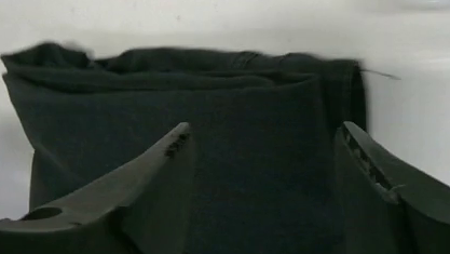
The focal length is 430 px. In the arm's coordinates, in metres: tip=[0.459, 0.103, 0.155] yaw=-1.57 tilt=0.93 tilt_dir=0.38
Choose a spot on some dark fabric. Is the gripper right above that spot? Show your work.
Dark fabric: at (264, 252)
Going straight down, the gripper lands at: (369, 96)
Gap right in the image ≈ -0.073 m
Gap up in the image ≈ -0.115 m
Image right, in the arm's axes = (cos(yaw), sin(yaw)) = (cos(-1.57), sin(-1.57)) = (0.001, -1.000)
Image up, in the arm's axes = (-sin(yaw), cos(yaw)) = (1.000, 0.001)
Move = gap right × image right + gap up × image up = -0.073 × (0.001, -1.000) + (-0.115) × (1.000, 0.001) = (-0.115, 0.073) m
Goal = tip + move = (0.459, 0.103) + (-0.115, 0.073) = (0.344, 0.176) m
Distance to move = √((-0.115)² + 0.073²) = 0.136 m
Lined up (within 0.02 m)? 0.136 ≥ 0.02, so no
